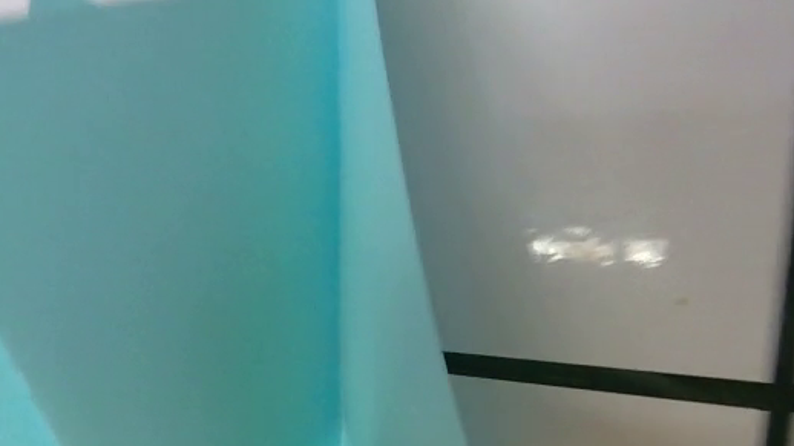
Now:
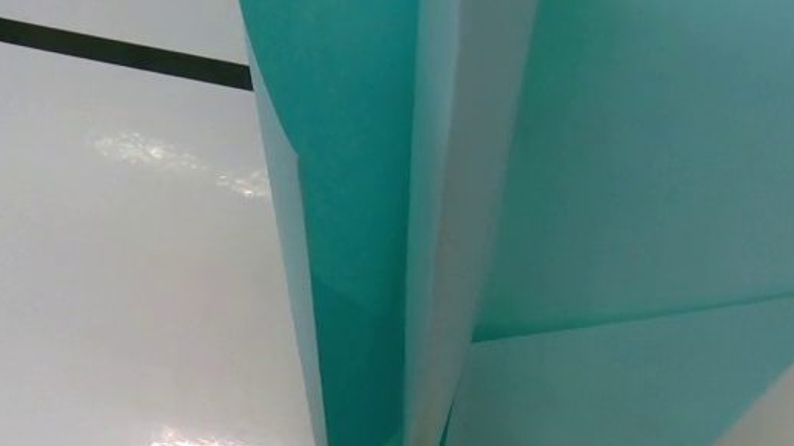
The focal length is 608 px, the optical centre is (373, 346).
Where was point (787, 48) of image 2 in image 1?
[446, 255]
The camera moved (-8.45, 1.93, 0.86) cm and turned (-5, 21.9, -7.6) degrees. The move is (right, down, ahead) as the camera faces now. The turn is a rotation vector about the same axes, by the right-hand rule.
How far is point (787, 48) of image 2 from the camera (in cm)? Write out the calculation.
In image 1: (446, 255)
Lens distortion: small
Corrected for the turn = (446, 255) rotated by (5, -21.9, 7.6) degrees = (225, 191)
Parallax in x = 225 − 787 = -562 px
Pixels from centre = 225 − 373 = -148 px
Depth = (focal length × move right − pixels from centre × move ahead) / parallax = (608 × (-8.45) − (-148) × 0.86) / (-562) = (-5137.6 − (-127.28)) / (-562) = -5010.32 / (-562) = 8.9 cm
